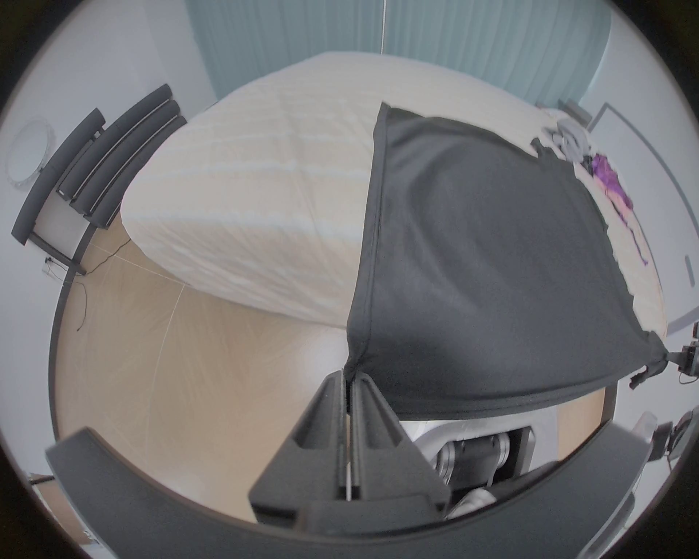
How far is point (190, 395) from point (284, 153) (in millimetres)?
746

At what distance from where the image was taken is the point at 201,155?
0.729 feet

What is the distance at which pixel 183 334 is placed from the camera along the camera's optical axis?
523 millimetres

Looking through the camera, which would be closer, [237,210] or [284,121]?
[237,210]

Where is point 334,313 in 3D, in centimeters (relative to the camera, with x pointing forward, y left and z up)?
(34.5, 2.7, -6.3)

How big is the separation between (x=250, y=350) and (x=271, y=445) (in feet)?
0.973

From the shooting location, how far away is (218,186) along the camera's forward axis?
7.79 inches

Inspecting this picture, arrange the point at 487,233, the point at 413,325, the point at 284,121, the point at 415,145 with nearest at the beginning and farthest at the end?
1. the point at 413,325
2. the point at 487,233
3. the point at 415,145
4. the point at 284,121

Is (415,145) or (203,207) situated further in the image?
(415,145)

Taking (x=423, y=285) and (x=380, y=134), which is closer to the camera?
(x=423, y=285)

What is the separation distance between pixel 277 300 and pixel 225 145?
0.289 meters

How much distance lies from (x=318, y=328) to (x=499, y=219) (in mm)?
505

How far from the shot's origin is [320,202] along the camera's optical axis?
187 mm

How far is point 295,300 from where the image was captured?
0.332 metres

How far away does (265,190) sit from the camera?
0.192 m

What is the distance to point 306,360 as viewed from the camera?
515 millimetres

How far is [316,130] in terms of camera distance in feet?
0.777

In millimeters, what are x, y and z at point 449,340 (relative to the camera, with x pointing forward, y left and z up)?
(131, -77, -47)

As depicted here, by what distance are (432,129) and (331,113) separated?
0.566 ft

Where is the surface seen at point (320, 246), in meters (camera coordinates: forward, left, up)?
(0.193, 0.029, 0.035)

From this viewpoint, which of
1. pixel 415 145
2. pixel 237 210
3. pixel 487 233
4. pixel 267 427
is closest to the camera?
pixel 487 233

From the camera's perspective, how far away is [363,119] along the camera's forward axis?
0.255m

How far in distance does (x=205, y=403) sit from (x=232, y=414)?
0.357 ft
